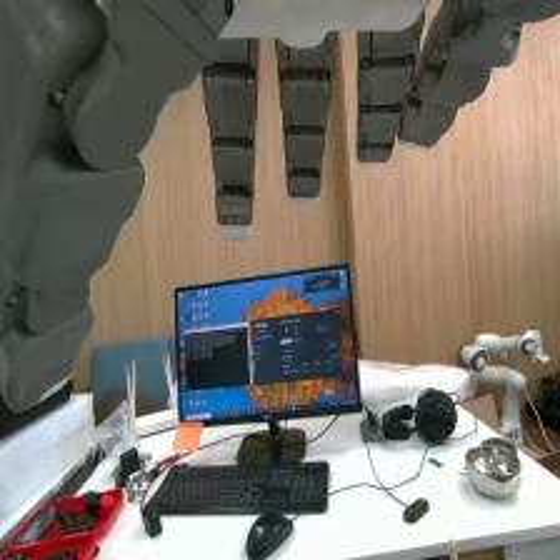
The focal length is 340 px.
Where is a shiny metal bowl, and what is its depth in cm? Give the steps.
Pixel: (493, 468)
Edges: (467, 476), (518, 463)
Apparent size = sqrt((518 - 467)**2 + (476 - 463)**2) = 53 px
Physical size ~ 10.8 cm
Depth = focal length * physical size / apparent size = 340 * 10.8 / 53 = 69.3 cm
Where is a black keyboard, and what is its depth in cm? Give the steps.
Pixel: (293, 486)
Edges: (158, 491), (328, 487)
Apparent size = sqrt((328 - 158)**2 + (491 - 487)**2) = 170 px
Physical size ~ 43.9 cm
Depth = focal length * physical size / apparent size = 340 * 43.9 / 170 = 87.8 cm
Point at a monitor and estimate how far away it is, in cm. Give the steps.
Pixel: (278, 346)
Edges: (177, 364), (356, 346)
Apparent size = sqrt((356 - 177)**2 + (364 - 346)**2) = 180 px
Physical size ~ 54.6 cm
Depth = focal length * physical size / apparent size = 340 * 54.6 / 180 = 103.1 cm
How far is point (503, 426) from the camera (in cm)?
243.6
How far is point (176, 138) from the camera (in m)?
2.649
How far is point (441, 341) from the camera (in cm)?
256.2
